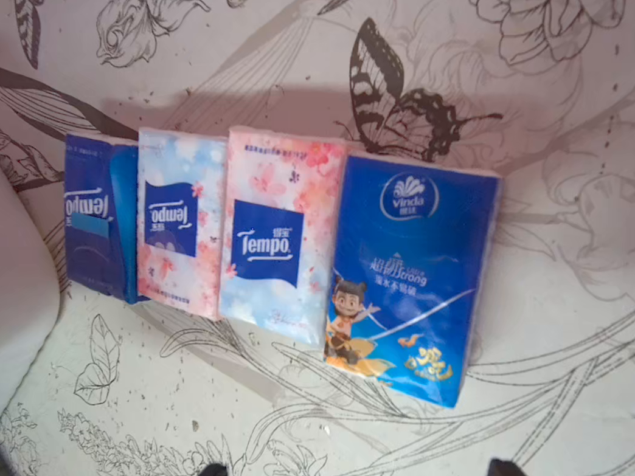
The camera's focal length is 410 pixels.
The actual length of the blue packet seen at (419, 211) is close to 7.2cm.
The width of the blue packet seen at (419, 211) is 5.1cm.
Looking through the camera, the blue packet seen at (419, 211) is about 13.4cm away.
